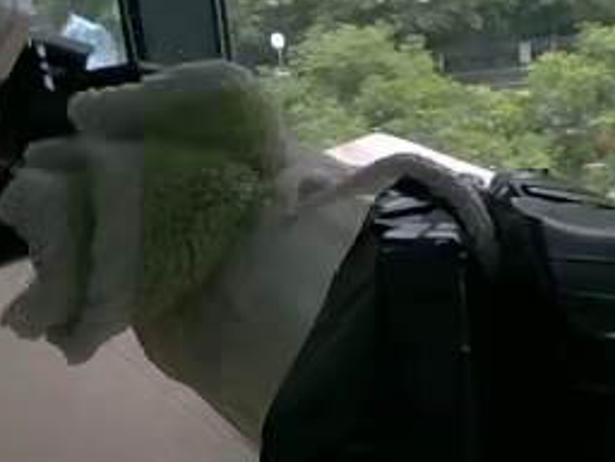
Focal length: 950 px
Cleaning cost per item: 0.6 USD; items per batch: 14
1. What's nearer the camera in this picture, the spot near (150, 205) or the spot at (532, 261)?
The spot at (532, 261).
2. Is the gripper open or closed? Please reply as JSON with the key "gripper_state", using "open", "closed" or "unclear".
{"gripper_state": "unclear"}
3. What's the length of the vector from the spot near (150, 205) to the spot at (359, 20)?
About 112.3 cm.
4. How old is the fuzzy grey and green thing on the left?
I can't tell its age from a photo.
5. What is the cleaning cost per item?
The cleaning cost is 0.6 USD per item.
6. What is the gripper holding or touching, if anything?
I can't clearly make out any gripper fingers here, so I can't tell whether anything is being held or touched.
